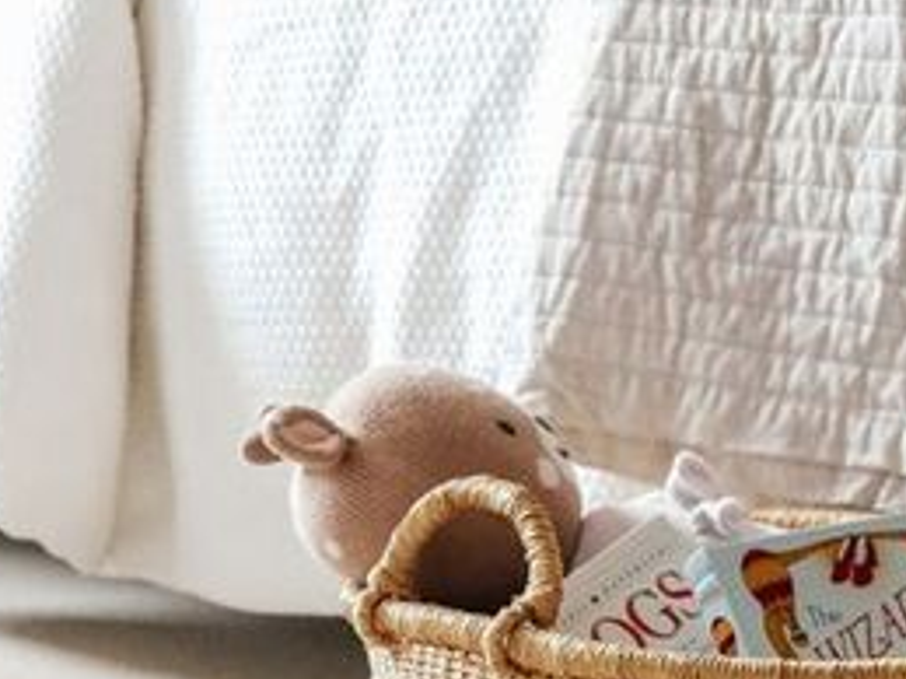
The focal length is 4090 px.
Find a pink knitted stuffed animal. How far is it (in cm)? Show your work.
Position in the image: (407, 463)
Opposite edges: (250, 439), (578, 516)
Size in pixels = √((578 - 250)² + (516 - 439)²) = 337 px
True size ≈ 19.2 cm
Depth = focal length · true size / size in pixels = 4090 · 19.2 / 337 = 233.0 cm
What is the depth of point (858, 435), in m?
2.447
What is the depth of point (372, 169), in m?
2.739
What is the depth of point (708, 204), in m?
2.491
